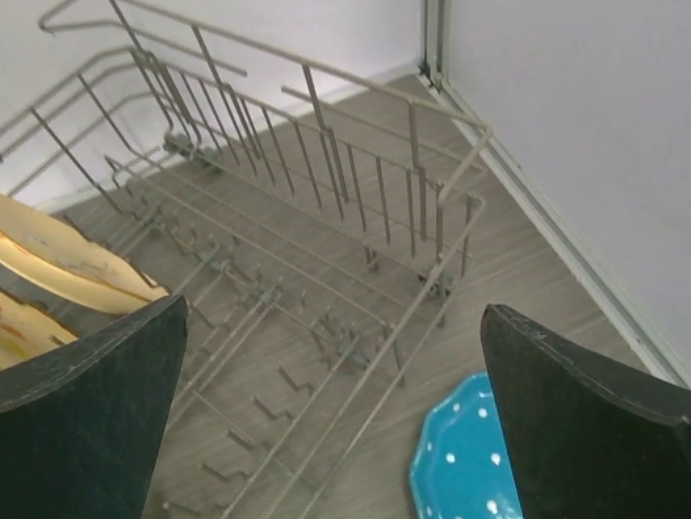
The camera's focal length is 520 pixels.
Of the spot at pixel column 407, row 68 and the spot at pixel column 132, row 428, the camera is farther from the spot at pixel column 407, row 68.
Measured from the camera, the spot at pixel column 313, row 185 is 61.8 cm away.
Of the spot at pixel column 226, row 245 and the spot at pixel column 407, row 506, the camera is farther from the spot at pixel column 226, row 245.
